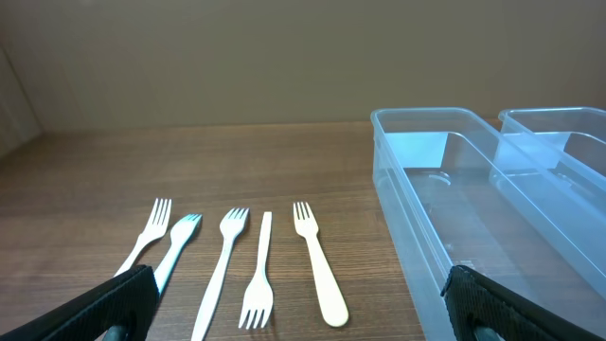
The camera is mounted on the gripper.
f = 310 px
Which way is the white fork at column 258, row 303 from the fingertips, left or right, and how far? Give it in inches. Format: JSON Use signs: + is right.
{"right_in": -1.6}

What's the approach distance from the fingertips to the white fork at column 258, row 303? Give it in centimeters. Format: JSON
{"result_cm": 12.5}

